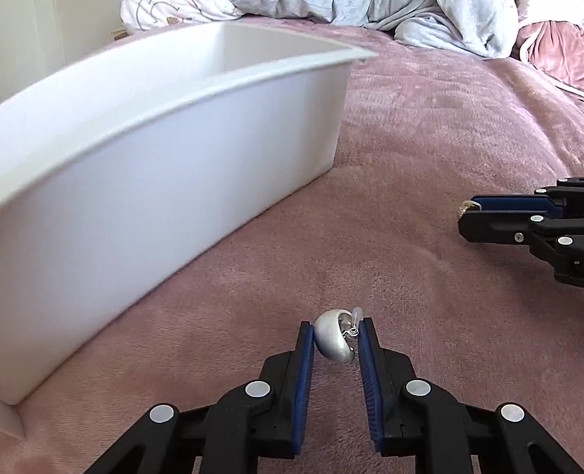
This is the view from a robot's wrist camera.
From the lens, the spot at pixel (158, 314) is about 0.140 m away.
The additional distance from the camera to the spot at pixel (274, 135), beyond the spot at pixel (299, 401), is 0.085 m.
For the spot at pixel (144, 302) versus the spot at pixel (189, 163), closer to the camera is the spot at pixel (189, 163).
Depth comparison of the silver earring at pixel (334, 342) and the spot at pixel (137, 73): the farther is the spot at pixel (137, 73).
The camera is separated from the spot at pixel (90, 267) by 0.112 m.
